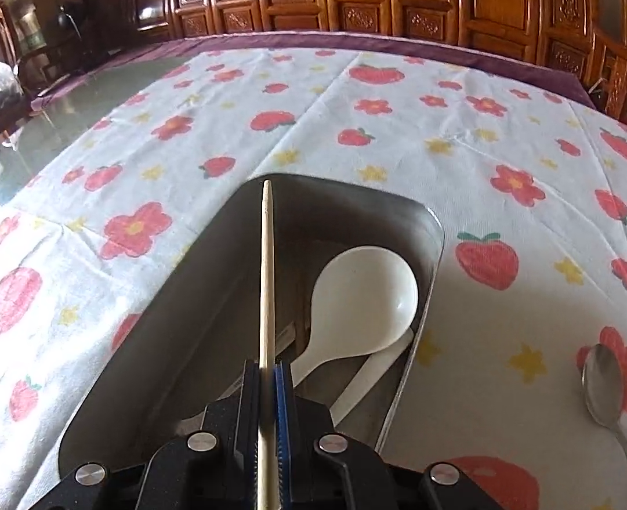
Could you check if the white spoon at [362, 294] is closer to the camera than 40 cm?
yes
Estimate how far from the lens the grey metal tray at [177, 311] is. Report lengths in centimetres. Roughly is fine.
18 cm
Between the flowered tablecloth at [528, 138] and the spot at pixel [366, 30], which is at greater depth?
the spot at pixel [366, 30]
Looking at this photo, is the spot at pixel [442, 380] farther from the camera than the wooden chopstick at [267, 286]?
yes
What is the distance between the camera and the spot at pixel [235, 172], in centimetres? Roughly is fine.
32 cm
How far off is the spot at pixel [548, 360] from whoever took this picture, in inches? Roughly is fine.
7 in
